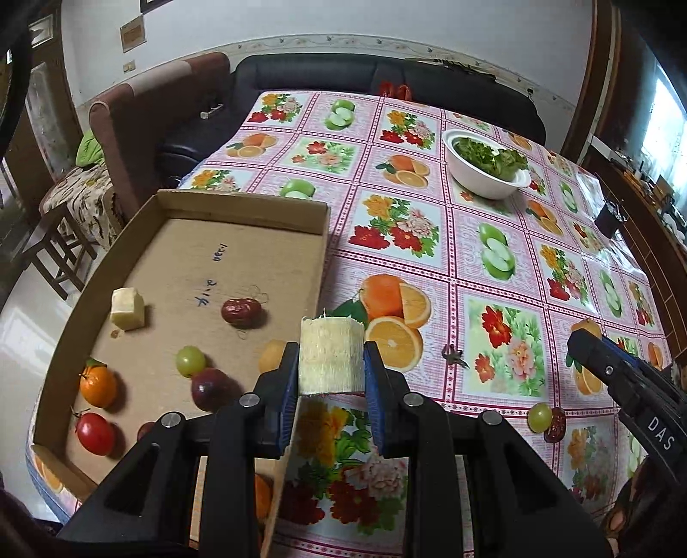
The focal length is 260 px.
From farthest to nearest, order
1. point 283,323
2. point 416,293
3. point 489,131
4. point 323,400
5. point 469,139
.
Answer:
point 489,131 > point 469,139 > point 416,293 > point 283,323 > point 323,400

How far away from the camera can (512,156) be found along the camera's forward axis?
0.284 metres

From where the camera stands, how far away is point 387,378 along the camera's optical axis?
9.2 centimetres

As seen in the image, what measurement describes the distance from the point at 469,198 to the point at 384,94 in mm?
1062

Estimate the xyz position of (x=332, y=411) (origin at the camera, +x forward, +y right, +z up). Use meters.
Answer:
(0.165, 0.002, -0.088)

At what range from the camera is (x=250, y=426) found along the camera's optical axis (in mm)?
71

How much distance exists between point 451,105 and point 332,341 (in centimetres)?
147.2

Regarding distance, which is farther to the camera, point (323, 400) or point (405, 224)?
point (405, 224)

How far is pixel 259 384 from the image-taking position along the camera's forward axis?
3.64 inches

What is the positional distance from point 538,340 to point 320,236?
24.6 cm

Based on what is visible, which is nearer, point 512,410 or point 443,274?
point 512,410

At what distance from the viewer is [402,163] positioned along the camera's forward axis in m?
0.362

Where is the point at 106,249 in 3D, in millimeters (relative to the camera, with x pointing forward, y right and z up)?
(1276, -1483, 212)

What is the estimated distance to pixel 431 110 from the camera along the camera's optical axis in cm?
40.8

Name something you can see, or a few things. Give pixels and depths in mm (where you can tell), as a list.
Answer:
- green grape (189, 362): 155 mm
- brown armchair (145, 125): 850 mm
- tomato (94, 434)
- red date (241, 312): 185 mm
- shallow cardboard tray (241, 214): 256 mm
- purple fruit (209, 388): 143 mm

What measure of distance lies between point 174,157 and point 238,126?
0.388 meters

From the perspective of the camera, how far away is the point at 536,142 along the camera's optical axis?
3.323 ft

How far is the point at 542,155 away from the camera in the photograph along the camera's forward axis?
1.284ft
